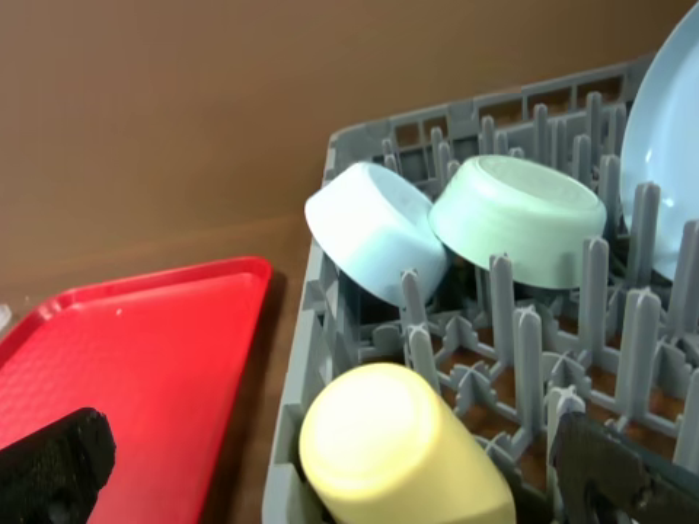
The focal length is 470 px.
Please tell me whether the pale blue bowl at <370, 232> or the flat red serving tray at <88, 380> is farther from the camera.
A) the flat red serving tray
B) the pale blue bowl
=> A
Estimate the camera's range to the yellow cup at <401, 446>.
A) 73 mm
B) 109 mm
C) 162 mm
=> C
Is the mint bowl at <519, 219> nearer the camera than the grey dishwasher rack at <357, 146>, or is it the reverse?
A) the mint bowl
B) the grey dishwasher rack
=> A
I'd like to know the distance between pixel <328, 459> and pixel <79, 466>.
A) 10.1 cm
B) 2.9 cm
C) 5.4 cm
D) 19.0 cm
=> A
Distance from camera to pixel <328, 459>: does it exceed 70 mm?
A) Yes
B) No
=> A
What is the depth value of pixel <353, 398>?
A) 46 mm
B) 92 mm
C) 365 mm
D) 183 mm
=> D
